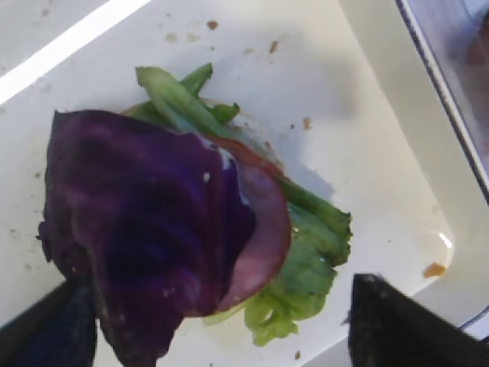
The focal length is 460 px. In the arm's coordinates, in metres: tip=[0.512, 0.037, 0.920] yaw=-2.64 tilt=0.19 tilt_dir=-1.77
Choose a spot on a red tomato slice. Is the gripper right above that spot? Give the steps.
Red tomato slice: at (261, 238)
Going straight down, the gripper lands at: (211, 269)
Error right in the image ~ 0.017 m
Error up in the image ~ 0.009 m
Image right, in the arm's axes = (cos(yaw), sin(yaw)) = (cos(-2.64), sin(-2.64)) = (-0.877, -0.481)
Image up, in the arm's axes = (-sin(yaw), cos(yaw)) = (0.481, -0.877)
Move = error right * image right + error up * image up = 0.017 * (-0.877, -0.481) + 0.009 * (0.481, -0.877) = (-0.011, -0.016) m
Goal = tip + move = (0.512, 0.037) + (-0.011, -0.016) = (0.501, 0.021) m
Distance to move = sqrt((-0.011)**2 + (-0.016)**2) = 0.019 m
Lined up (within 0.02 m)? 0.019 < 0.02, so yes
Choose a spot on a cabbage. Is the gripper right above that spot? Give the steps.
Cabbage: at (146, 234)
Going straight down, the gripper lands at: (211, 269)
Error right in the image ~ -0.021 m
Error up in the image ~ 0.013 m
Image right, in the arm's axes = (cos(yaw), sin(yaw)) = (cos(-2.64), sin(-2.64)) = (-0.877, -0.481)
Image up, in the arm's axes = (-sin(yaw), cos(yaw)) = (0.481, -0.877)
Move = error right * image right + error up * image up = -0.021 * (-0.877, -0.481) + 0.013 * (0.481, -0.877) = (0.025, -0.001) m
Goal = tip + move = (0.512, 0.037) + (0.025, -0.001) = (0.537, 0.036) m
Distance to move = sqrt(0.025**2 + (-0.001)**2) = 0.025 m
Lined up (within 0.02 m)? 0.025 >= 0.02, so no
